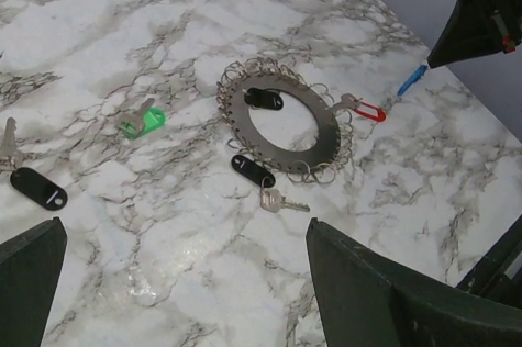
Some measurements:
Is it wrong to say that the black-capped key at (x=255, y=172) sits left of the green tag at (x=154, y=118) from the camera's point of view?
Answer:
yes
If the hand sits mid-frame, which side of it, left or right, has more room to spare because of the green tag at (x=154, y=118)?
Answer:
right
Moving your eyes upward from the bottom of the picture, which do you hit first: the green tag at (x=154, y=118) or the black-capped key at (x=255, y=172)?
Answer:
the black-capped key
